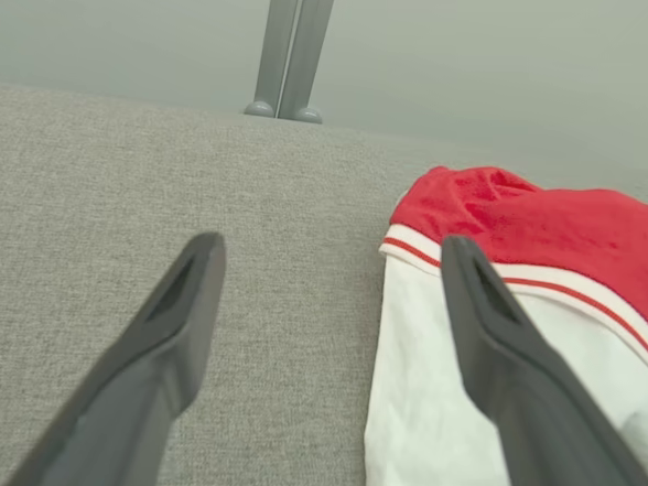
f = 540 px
- Tell me the distance from the viewpoint to the white sleeve at (436,418). Measure in centimetres. Round it. Answer in JSON.
- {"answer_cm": 19}
- Pick the nearer of the spot at (388,106) and the spot at (53,308). Answer in JSON.
- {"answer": "spot at (53,308)"}
- Could you estimate how far the spot at (246,213) is from the camera (centimetres)? Round it. Answer in JSON.
- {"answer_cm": 29}
- What's the camera's distance to the spot at (375,203) (centimetres)? Round it. Answer in JSON.
- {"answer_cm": 33}
- What is the distance between the camera and the spot at (539,258) (centimetres)? Round it. Answer in JSON.
- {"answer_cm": 23}
- Out of the spot at (261,484) and the spot at (219,355), which one is the farther away? Answer in JSON.
- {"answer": "spot at (219,355)"}
